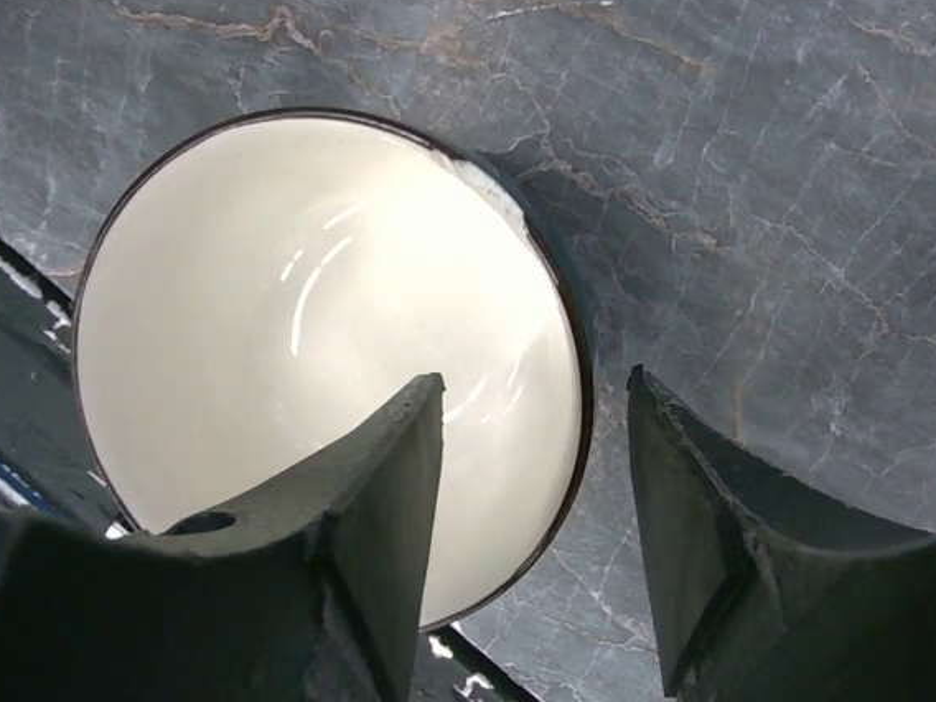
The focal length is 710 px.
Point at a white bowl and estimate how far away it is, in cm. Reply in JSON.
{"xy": [325, 264], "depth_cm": 18.8}
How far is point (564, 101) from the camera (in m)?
0.187
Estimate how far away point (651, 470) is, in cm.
11.9
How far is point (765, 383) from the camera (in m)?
0.195
